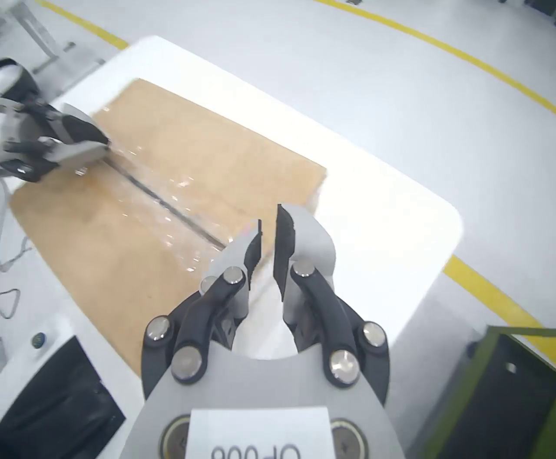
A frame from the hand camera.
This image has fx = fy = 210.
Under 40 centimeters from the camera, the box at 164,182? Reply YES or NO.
YES
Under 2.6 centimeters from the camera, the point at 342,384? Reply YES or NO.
NO
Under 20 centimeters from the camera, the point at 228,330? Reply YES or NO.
YES
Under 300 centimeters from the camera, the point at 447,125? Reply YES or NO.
YES
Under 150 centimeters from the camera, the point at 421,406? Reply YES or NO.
YES
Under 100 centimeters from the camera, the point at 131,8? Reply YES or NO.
NO
